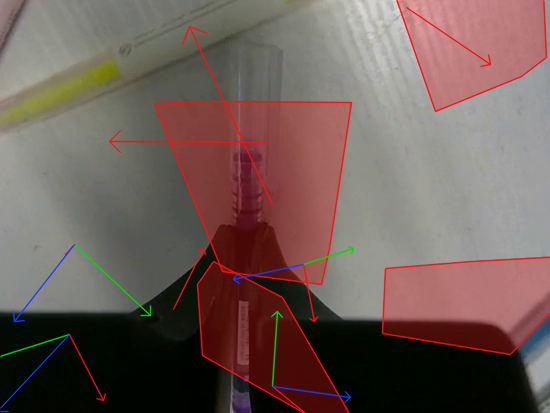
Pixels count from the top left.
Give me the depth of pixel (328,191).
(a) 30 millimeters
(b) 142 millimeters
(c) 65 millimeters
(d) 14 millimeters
b
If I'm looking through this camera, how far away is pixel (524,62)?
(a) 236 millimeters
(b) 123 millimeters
b
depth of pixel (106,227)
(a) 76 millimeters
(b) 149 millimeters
b
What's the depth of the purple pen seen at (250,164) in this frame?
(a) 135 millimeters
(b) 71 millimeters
a
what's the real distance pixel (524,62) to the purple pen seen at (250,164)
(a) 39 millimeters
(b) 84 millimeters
b
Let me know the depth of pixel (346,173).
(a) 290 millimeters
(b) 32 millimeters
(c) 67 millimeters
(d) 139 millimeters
d
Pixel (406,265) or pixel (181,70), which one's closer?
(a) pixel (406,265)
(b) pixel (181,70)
b
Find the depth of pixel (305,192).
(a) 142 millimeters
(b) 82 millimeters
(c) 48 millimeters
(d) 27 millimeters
a
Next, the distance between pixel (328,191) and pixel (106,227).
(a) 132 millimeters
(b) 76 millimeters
b
